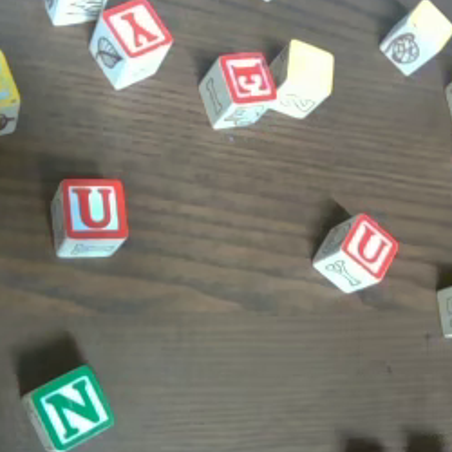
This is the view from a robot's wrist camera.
Input: Should a centred tool travel towards or away from the right side of the frame to grab the cube at column 416, row 40?
A. away from
B. towards
Output: B
Input: In a depth image where larger numbers mean farther from the camera, which would have the larger value, the cube at column 416, row 40 or the green block at column 71, row 411?
A. the cube
B. the green block
Output: A
Input: If a robot mixed up left and right and fetched what it thought was the left one of the cube at column 416, row 40 and the green block at column 71, row 411 in this image, which would it bring, the cube at column 416, row 40 or the green block at column 71, row 411?
A. the cube
B. the green block
Output: A
Input: With view-space z negative in front of the camera, would the green block at column 71, row 411 or the cube at column 416, row 40 have a z of greater magnitude? Pick the cube at column 416, row 40 or the green block at column 71, row 411.
A. the green block
B. the cube
Output: B
